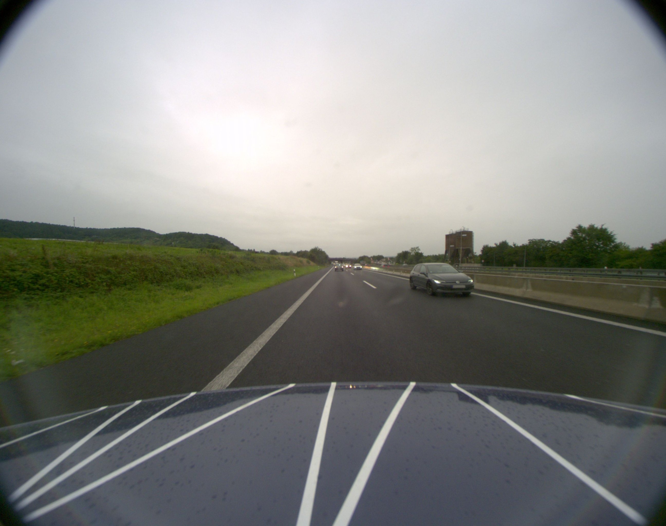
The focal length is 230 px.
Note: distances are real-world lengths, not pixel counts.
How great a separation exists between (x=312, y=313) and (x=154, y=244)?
22.4 m

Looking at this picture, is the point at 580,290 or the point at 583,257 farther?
the point at 583,257

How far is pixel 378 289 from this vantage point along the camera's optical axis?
14248 millimetres

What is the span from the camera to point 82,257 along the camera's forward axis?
1014 centimetres

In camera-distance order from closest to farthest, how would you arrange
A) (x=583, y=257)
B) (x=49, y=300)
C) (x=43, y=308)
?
1. (x=43, y=308)
2. (x=49, y=300)
3. (x=583, y=257)

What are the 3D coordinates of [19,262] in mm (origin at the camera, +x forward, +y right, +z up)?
(8260, -11102, 105)

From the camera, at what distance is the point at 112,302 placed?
29.1 feet

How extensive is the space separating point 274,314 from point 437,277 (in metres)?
7.81

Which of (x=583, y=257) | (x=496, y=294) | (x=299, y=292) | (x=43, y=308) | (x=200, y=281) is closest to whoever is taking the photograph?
(x=43, y=308)

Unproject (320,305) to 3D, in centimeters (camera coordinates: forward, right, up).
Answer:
(933, -54, -160)

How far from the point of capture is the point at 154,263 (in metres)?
13.4

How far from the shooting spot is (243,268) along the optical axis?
2381cm

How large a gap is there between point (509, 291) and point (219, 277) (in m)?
18.6

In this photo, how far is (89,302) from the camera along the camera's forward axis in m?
8.39

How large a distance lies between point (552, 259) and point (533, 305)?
81.6 meters

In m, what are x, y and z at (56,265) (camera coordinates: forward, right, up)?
(8.72, -10.36, 0.00)

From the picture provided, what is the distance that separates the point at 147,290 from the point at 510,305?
50.3ft

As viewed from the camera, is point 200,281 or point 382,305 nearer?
point 382,305

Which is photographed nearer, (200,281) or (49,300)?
(49,300)

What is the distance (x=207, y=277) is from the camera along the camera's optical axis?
17.2m

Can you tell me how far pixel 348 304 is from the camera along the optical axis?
31.3ft

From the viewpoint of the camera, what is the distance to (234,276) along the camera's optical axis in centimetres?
2114

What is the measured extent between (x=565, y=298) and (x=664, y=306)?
2.24 m
